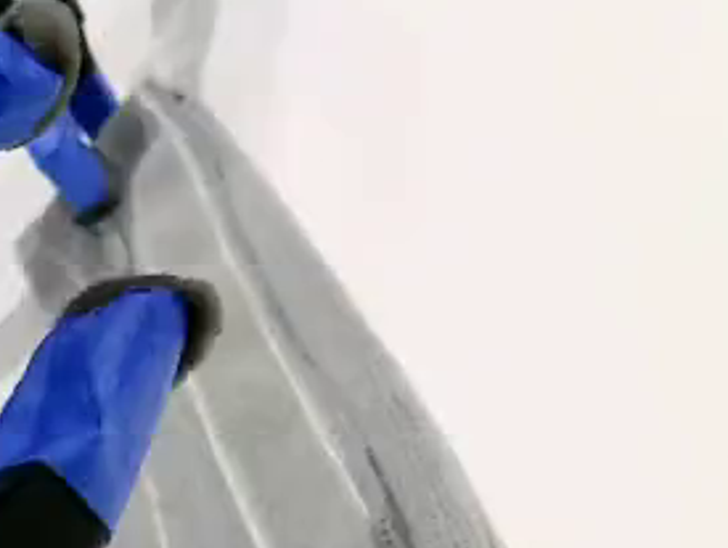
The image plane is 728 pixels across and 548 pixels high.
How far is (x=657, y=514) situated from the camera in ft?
0.769

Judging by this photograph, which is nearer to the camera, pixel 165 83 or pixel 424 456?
pixel 424 456

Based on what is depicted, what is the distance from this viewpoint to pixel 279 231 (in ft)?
1.191

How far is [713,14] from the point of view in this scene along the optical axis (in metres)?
0.279

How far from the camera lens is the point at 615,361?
25.7cm

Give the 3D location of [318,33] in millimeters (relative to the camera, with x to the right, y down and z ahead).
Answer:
(-16, -84, 414)

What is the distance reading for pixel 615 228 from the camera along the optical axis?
0.274 m

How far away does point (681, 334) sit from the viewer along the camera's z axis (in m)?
0.249

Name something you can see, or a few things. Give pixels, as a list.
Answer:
- towel (284, 499)

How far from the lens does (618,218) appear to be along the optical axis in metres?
0.274

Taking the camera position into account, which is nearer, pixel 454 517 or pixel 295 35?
pixel 454 517

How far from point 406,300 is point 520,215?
0.038 metres

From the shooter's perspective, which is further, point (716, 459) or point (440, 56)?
point (440, 56)

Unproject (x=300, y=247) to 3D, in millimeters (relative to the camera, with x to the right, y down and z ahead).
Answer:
(-19, -8, 354)

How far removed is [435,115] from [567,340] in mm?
98

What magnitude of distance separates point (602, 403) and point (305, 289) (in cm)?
10.7

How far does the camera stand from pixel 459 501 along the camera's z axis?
0.860 ft

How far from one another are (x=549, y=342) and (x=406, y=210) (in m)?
0.074
